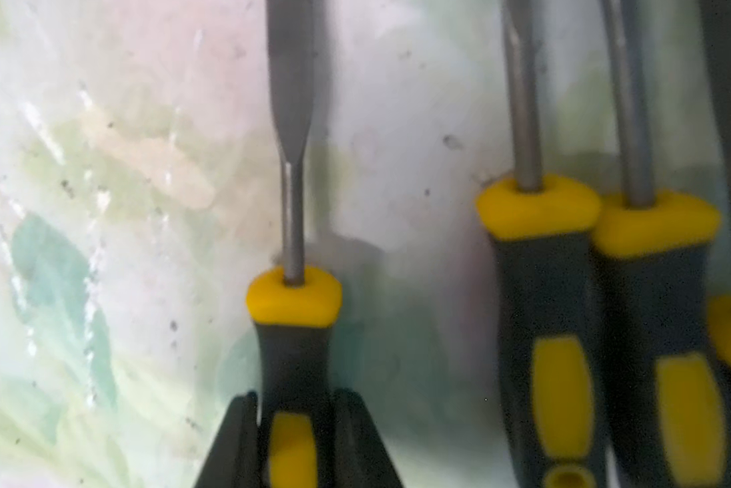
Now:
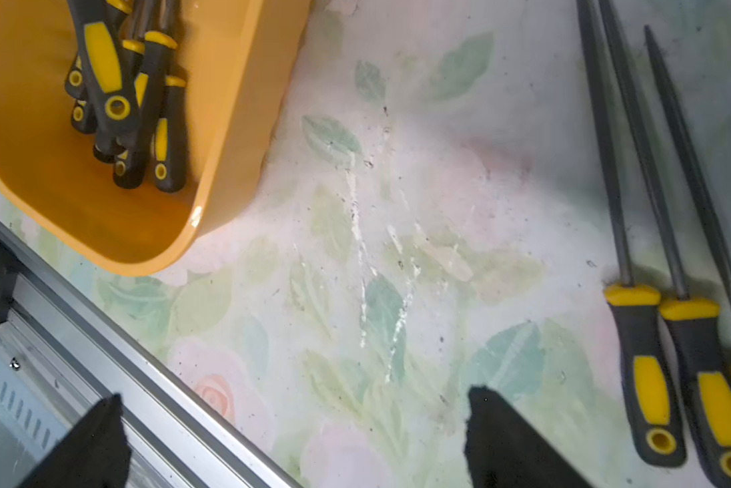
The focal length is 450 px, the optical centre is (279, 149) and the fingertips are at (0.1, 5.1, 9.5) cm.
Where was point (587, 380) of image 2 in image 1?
[436, 365]
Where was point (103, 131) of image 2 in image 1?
out of view
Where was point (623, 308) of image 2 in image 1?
[520, 242]
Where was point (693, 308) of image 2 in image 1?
[665, 225]
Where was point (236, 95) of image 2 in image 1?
out of view
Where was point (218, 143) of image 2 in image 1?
out of view
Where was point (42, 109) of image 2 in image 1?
out of view
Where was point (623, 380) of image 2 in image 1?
[503, 367]
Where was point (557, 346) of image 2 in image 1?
[385, 314]
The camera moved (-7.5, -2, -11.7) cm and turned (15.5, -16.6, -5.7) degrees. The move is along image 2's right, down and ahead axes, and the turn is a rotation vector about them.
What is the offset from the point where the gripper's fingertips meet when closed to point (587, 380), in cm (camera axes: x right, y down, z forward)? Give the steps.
Same point in image 1: (436, 365)
Lens distortion: small
Without the rotation = (436, 365) rotated by (-15.5, 16.6, 5.7) degrees = (624, 636)
Parallax in y = 636 − 380 = 256 px
Pixels from centre = 636 − 149 = 487 px
Depth = (focal length × move down − pixels from centre × move ahead) ÷ parallax = (450 × (-2) − 487 × (-11.7)) ÷ 256 = (-900 − (-5697.9)) ÷ 256 = 4797.9 ÷ 256 = 18.7 cm
Right of the camera ≈ 12.8 cm
Down from the camera ≈ 9.0 cm
Offset = (right, down, depth) − fingertips = (12.8, 9.0, 18.7) − (0.1, 5.1, 9.5) = (12.7, 3.9, 9.2) cm
Between the fingers? no
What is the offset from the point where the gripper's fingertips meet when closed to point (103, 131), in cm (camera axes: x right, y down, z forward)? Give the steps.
Same point in image 1: out of view, so can't triangulate
Estimated depth ≈ 24.9 cm
Right of the camera = (x − centre x) × depth ÷ focal length = (103 − 279) × 24.9 ÷ 450 = -9.7 cm
Down from the camera = (y − centre y) × depth ÷ focal length = (131 − 149) × 24.9 ÷ 450 = -1.0 cm
Offset = (right, down, depth) − fingertips = (-9.7, -1.0, 24.9) − (0.1, 5.1, 9.5) = (-9.8, -6.1, 15.4) cm
Between the fingers? no
